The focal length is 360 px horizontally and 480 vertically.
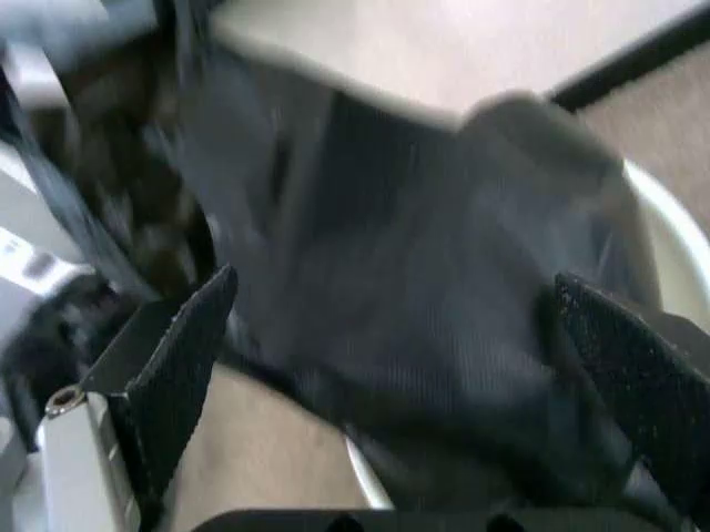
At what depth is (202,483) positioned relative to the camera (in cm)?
71.7

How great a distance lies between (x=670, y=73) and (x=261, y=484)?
81.6cm

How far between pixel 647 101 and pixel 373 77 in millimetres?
406

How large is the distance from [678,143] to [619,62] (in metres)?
0.13

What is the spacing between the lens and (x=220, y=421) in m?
0.75

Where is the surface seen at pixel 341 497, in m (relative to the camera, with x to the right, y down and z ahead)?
(-0.016, 0.264, 0.554)

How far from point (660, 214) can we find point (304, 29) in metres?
0.43

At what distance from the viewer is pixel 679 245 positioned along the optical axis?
8.74 inches

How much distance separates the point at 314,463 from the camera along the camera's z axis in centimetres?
60.0

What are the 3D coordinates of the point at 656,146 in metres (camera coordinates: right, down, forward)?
(0.425, -0.128, 0.498)

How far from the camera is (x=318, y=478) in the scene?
1.926 ft

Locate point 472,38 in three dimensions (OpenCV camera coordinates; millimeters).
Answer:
(173, -249, 515)

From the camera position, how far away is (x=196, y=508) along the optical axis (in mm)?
702

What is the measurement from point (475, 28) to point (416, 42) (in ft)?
0.27

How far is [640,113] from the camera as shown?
1.728 ft

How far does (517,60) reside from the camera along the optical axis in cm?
54.1

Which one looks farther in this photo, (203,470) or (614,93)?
(203,470)

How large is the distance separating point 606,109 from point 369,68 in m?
0.37

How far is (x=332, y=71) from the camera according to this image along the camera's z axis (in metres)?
0.53
